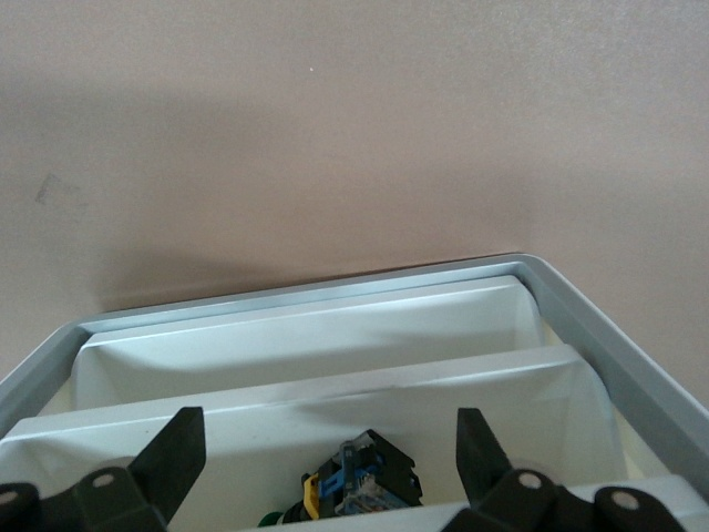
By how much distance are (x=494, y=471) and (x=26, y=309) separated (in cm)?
28.7

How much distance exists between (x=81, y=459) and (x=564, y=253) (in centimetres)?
27.4

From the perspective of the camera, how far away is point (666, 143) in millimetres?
230

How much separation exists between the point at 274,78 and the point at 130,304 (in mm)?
163

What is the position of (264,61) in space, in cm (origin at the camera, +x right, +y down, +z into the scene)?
(-4.5, -10.1, 20.6)

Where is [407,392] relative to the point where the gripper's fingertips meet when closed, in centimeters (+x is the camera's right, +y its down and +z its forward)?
(3.1, -1.0, 1.8)

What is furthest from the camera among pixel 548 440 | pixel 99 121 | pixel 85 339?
pixel 85 339

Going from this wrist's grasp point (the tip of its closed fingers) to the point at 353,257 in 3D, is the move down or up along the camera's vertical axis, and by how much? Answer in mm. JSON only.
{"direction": "up", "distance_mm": 70}

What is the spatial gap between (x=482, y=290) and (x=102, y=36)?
228mm

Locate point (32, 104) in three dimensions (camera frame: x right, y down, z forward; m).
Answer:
(-0.162, -0.083, 0.212)

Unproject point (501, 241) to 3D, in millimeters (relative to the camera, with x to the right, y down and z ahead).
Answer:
(85, -18, 253)

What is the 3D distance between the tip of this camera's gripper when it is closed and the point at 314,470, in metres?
0.056

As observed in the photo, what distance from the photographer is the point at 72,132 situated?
0.218 m

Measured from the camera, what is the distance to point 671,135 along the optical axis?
22.8cm

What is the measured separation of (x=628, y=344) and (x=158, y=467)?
0.564ft

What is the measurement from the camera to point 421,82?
213 mm

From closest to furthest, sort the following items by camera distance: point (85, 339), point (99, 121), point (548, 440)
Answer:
point (548, 440) < point (99, 121) < point (85, 339)

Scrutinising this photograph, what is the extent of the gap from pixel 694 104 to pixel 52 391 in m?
0.360

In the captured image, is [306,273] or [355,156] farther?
[306,273]

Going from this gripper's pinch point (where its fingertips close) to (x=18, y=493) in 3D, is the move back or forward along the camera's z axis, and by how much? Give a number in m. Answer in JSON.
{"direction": "back", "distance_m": 0.067}

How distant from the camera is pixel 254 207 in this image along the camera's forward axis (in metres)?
0.240

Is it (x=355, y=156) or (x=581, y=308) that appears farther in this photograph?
(x=355, y=156)

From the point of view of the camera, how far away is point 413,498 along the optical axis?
7.26 inches

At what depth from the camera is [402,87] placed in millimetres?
213

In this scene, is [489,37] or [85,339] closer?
[489,37]

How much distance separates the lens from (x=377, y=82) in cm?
21.2

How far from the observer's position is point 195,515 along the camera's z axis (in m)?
0.213
